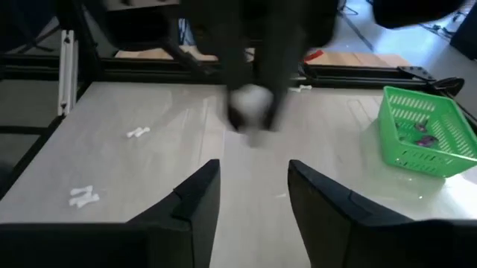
[request] If x were measured leftward from the right edge, which of the green basket at (421, 134) and the image centre would have the higher x, the object or the centre?
[reply] the centre
[request] If the image is split into two equal columns numbered 0 and 1 from the left, which holds the green basket at (421, 134), column 1 or column 0?
[reply] column 1
